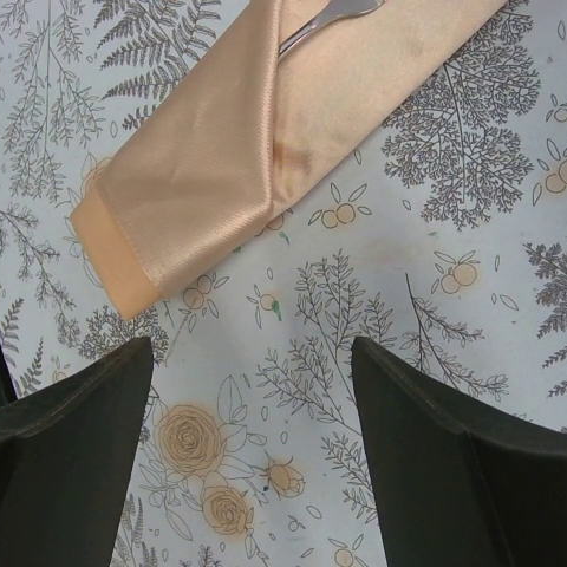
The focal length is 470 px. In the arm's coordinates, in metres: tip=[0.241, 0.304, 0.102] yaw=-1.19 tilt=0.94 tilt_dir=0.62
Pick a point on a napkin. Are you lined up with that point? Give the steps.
Napkin: at (252, 129)
Going straight down, the gripper lands at: (307, 331)
Offset right in the picture ≈ -0.019 m
Offset up in the picture ≈ 0.095 m
Picture right, in the arm's axes = (cos(yaw), sin(yaw)) = (cos(-1.19), sin(-1.19)) = (0.372, -0.928)
Picture up, in the arm's axes = (-sin(yaw), cos(yaw)) = (0.928, 0.372)
Move = offset right · picture right + offset up · picture up = -0.019 · (0.372, -0.928) + 0.095 · (0.928, 0.372) = (0.081, 0.053) m
Target = tip + move = (0.241, 0.304) + (0.081, 0.053) = (0.322, 0.357) m
Distance to move = √(0.081² + 0.053²) = 0.097 m
Lined up (within 0.02 m)? 0.097 ≥ 0.02, so no
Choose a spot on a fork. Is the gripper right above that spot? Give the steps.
Fork: at (328, 17)
Going straight down, the gripper lands at: (307, 331)
Offset right in the picture ≈ 0.015 m
Offset up in the picture ≈ 0.146 m
Picture right, in the arm's axes = (cos(yaw), sin(yaw)) = (cos(-1.19), sin(-1.19)) = (0.372, -0.928)
Picture up, in the arm's axes = (-sin(yaw), cos(yaw)) = (0.928, 0.372)
Move = offset right · picture right + offset up · picture up = 0.015 · (0.372, -0.928) + 0.146 · (0.928, 0.372) = (0.141, 0.040) m
Target = tip + move = (0.241, 0.304) + (0.141, 0.040) = (0.382, 0.344) m
Distance to move = √(0.141² + 0.040²) = 0.147 m
Lined up (within 0.02 m)? 0.147 ≥ 0.02, so no
